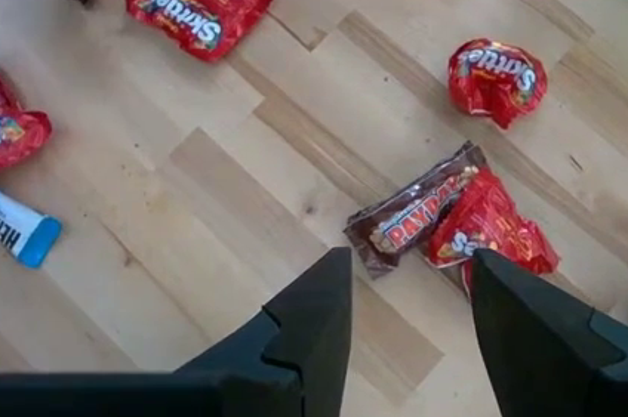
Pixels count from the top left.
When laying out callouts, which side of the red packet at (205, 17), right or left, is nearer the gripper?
right
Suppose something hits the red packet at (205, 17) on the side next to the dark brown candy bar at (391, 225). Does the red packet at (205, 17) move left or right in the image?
left
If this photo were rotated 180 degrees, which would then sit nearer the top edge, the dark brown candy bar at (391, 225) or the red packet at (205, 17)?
the dark brown candy bar
